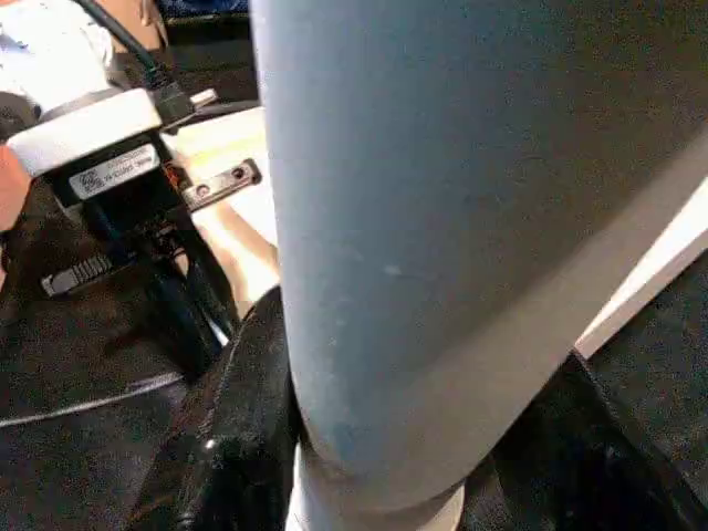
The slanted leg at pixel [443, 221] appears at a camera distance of 46 mm.
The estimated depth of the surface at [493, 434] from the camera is 77 mm.
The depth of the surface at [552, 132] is 39 mm.
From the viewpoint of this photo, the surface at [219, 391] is 69 mm away.
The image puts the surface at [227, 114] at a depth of 449 mm.
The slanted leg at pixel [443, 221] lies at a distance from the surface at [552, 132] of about 13 mm.
